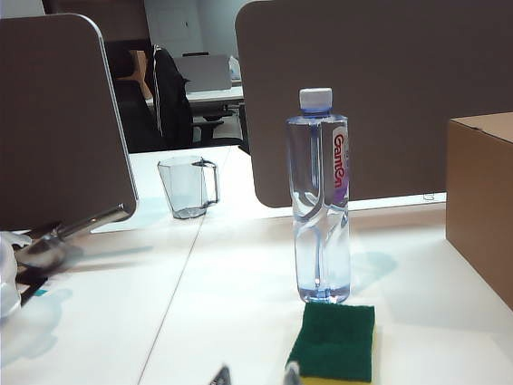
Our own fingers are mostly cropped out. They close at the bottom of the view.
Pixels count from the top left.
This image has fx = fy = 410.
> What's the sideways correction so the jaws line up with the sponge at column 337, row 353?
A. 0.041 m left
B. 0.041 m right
B. 0.041 m right
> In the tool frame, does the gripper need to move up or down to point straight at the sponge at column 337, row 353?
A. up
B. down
B. down
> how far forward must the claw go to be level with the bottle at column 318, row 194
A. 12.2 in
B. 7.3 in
A. 12.2 in
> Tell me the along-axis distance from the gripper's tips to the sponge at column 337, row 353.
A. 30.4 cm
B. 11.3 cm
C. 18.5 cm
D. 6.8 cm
C. 18.5 cm
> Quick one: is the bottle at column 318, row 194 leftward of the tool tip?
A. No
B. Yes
A. No
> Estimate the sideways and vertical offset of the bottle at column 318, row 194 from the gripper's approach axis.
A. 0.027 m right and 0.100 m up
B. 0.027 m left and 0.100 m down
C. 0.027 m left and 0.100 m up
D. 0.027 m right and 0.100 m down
D. 0.027 m right and 0.100 m down
